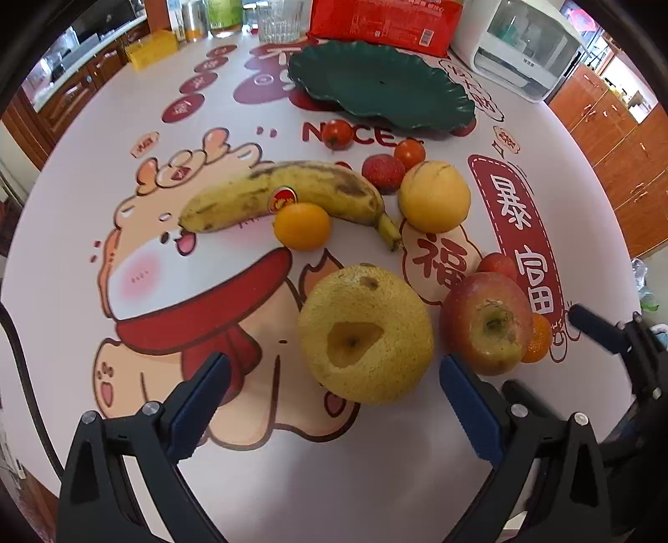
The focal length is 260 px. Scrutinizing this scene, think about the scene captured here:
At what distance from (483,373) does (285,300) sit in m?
0.131

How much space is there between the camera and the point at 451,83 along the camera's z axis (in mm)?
255

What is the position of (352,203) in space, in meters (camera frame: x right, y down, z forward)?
(0.013, -0.052, 0.162)

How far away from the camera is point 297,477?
0.128 meters

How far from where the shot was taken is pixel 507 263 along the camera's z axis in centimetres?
15.6

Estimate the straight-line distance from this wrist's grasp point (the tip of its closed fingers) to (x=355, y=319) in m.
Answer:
0.029

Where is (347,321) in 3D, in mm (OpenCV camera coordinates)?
(6, 17, 112)

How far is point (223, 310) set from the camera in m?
0.155

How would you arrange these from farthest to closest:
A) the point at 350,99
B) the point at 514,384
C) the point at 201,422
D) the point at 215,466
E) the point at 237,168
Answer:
the point at 350,99 > the point at 237,168 > the point at 215,466 > the point at 514,384 > the point at 201,422

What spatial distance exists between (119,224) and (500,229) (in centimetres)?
35.0

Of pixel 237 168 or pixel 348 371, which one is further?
pixel 237 168

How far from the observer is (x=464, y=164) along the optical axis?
225mm

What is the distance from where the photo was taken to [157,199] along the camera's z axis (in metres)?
0.174

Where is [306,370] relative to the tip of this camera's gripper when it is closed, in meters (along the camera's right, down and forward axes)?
(-0.016, 0.019, 0.020)

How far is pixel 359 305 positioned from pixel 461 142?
10.12 inches

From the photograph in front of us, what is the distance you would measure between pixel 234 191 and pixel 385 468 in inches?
8.09

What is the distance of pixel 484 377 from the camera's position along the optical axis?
15.9 cm

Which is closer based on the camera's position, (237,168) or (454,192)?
(454,192)

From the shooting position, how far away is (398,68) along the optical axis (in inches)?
10.32

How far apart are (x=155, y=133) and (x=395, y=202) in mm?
265

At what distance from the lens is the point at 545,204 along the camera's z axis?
9.22 inches

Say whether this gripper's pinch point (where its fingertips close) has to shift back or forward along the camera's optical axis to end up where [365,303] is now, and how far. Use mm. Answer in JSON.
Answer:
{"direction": "back", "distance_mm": 21}

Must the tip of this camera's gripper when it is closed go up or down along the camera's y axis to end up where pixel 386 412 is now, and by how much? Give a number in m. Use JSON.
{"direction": "down", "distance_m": 0.048}

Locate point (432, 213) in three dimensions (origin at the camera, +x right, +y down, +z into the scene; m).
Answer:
(0.066, -0.046, 0.157)

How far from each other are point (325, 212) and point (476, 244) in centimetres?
13.3

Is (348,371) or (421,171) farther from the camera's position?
(421,171)

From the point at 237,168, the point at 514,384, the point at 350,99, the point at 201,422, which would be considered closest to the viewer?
the point at 201,422
